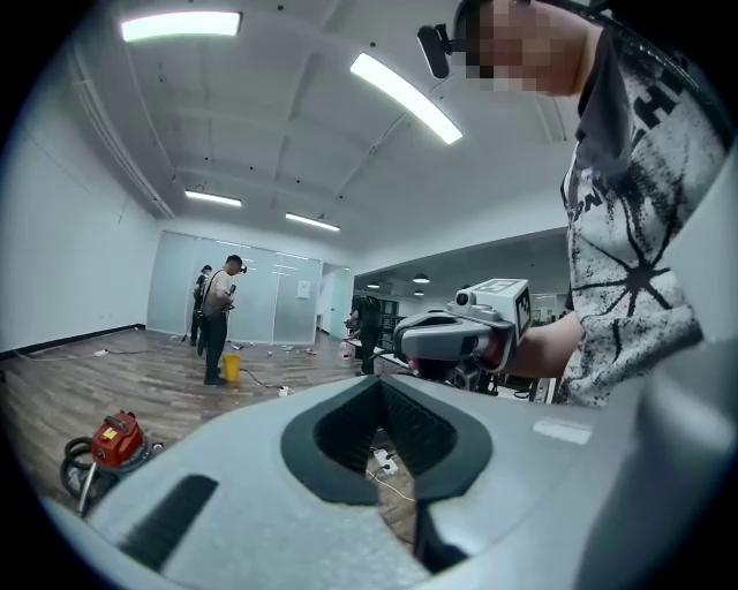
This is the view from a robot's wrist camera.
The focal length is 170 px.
pixel of the yellow bucket = (x=231, y=368)
